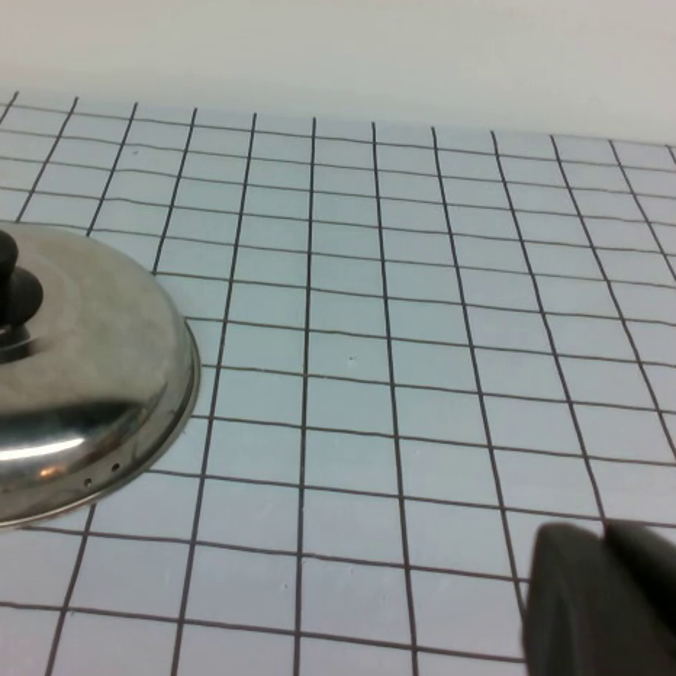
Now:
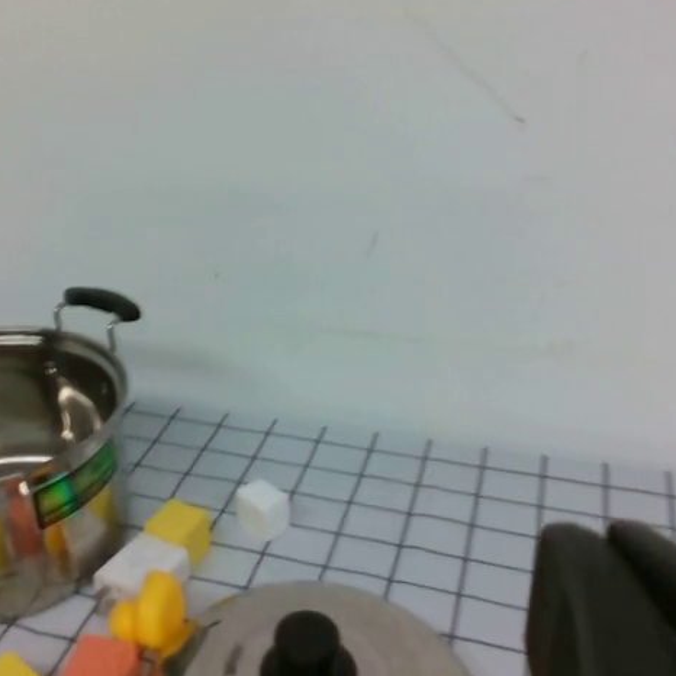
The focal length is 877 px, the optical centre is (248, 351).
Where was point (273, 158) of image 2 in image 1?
out of view
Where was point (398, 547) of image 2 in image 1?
[100, 200]
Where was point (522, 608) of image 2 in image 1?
[229, 245]
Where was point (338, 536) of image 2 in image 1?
[32, 193]
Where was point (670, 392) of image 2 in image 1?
[378, 30]
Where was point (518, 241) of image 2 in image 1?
out of view
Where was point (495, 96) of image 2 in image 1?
out of view
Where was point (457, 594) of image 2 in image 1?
[162, 236]
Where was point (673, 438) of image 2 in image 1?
[380, 86]
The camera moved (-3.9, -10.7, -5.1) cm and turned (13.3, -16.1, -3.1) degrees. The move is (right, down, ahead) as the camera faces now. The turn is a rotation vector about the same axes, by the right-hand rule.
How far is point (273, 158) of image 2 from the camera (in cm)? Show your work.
Match in image 1: out of view, so can't triangulate
Estimated depth ≈ 70.1 cm
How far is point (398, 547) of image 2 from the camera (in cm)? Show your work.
Match in image 1: (100, 200)
Lens distortion: small
Corrected for the turn = (100, 200) rotated by (-13.3, 16.1, 3.1) degrees = (352, 406)
Parallax in y = 406 - 547 = -141 px
Pixels from centre = 406 - 351 = 55 px
Depth = (focal length * move down - pixels from centre * move ahead) / parallax = (877 * (-10.7) - 55 * (-5.1)) / (-141) = (-9383.9 - (-280.5)) / (-141) = -9103.4 / (-141) = 64.6 cm
